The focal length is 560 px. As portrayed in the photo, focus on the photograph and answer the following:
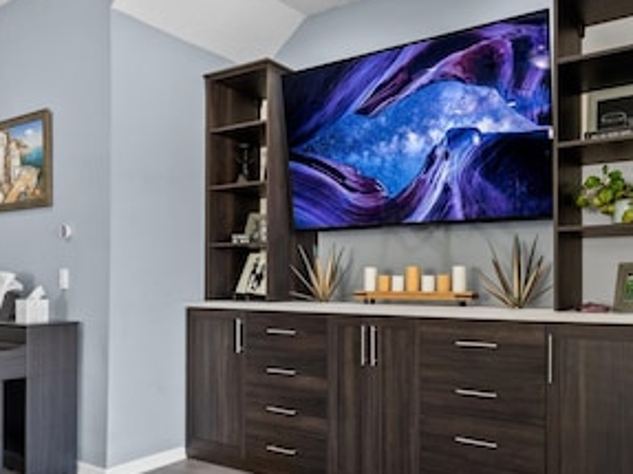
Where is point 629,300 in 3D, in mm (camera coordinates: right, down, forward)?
(1455, 295, 2364)

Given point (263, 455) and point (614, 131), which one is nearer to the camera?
point (614, 131)

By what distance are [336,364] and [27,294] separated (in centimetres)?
217

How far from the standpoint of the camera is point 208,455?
356 centimetres

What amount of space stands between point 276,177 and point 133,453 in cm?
183

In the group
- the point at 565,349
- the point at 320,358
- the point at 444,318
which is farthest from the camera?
the point at 320,358

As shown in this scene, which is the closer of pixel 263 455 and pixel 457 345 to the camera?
pixel 457 345

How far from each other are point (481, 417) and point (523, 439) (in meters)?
0.21

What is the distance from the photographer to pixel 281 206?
369cm

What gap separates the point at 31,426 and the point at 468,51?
309 centimetres

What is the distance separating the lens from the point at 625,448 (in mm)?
1958

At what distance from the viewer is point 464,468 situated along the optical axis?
2.42 metres

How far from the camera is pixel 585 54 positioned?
2463 millimetres

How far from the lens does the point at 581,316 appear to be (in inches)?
82.9

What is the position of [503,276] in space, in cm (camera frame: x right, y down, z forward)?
(100, 21, 282)

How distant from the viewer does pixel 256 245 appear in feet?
12.2

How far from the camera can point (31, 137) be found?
4103mm

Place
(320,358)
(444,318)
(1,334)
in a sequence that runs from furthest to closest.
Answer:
1. (1,334)
2. (320,358)
3. (444,318)

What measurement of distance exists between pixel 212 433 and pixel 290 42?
2.63m

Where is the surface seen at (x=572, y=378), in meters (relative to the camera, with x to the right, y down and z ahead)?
(1.06, 0.58, 2.12)

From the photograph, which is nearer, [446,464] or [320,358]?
[446,464]

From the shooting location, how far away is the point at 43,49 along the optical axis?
409 centimetres

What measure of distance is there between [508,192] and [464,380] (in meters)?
0.98
